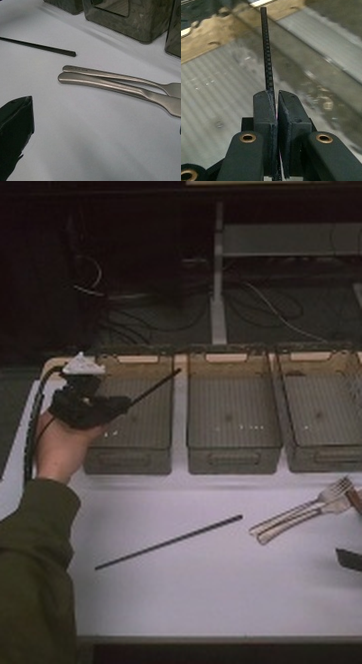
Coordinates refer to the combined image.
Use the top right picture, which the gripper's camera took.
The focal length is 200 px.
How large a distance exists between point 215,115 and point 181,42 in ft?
0.393

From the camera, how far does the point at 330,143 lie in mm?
70

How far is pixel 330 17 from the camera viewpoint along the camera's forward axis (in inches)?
13.93

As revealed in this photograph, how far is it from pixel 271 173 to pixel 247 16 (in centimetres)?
21.8

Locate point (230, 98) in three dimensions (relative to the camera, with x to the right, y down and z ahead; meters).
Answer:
(-0.051, 0.010, 0.241)

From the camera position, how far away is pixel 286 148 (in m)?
0.080

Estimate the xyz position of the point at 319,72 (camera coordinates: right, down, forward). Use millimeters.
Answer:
(49, -19, 209)

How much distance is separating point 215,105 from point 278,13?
213mm

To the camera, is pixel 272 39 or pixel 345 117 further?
pixel 272 39

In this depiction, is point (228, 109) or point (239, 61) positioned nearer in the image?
point (228, 109)

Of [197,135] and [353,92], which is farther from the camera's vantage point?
[197,135]

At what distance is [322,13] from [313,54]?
194 mm

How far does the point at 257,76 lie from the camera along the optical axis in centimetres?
25.7

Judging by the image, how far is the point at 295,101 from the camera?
0.310 feet

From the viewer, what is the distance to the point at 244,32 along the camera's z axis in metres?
0.228

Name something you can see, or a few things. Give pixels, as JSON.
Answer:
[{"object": "black chopstick", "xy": [267, 49]}]

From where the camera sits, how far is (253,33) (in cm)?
21.4

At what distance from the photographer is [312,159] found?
2.68 inches
